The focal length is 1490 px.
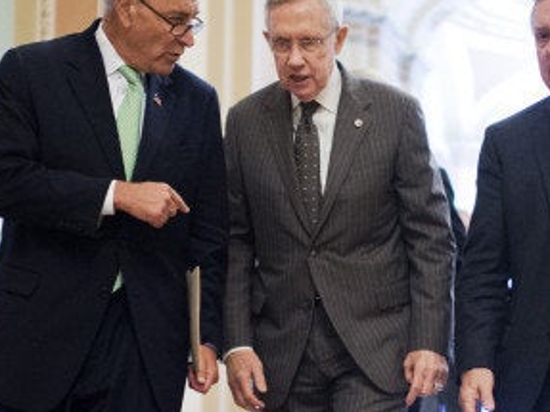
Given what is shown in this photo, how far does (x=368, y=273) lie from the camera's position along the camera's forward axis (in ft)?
11.6

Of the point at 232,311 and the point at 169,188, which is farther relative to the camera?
the point at 232,311

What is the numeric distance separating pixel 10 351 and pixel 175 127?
2.01ft

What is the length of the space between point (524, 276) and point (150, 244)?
86 centimetres

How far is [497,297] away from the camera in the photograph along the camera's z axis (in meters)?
3.45

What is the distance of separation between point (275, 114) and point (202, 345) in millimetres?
631

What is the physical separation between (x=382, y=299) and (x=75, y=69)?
0.90 metres

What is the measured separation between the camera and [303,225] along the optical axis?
3556 mm

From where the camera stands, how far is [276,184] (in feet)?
11.8

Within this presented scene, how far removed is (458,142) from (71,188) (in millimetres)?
20700

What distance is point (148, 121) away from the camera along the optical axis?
10.7 ft

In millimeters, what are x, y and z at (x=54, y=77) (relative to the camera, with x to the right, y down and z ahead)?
(-473, -275, 3226)

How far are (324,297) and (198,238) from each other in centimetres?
33

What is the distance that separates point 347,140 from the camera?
357cm

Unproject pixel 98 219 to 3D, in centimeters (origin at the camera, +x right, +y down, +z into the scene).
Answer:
(-36, 3, 306)

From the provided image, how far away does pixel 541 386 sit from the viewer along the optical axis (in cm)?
330

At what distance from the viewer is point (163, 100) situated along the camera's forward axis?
131 inches

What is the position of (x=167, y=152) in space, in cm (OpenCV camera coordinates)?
(-23, -12, 328)

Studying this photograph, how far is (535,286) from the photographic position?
3.38 metres
